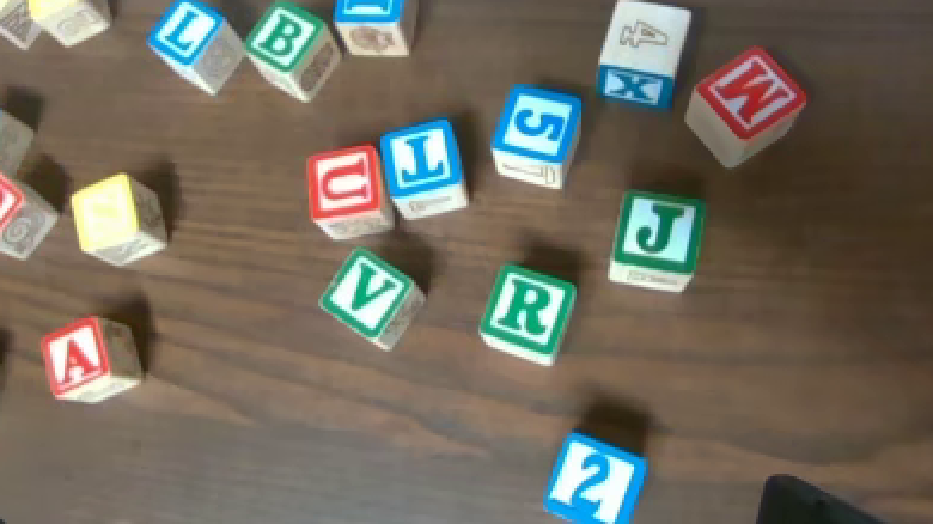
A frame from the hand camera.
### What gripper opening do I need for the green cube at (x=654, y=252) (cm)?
Around 3.0 cm.

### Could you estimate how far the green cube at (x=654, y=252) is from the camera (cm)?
Around 29.2 cm.

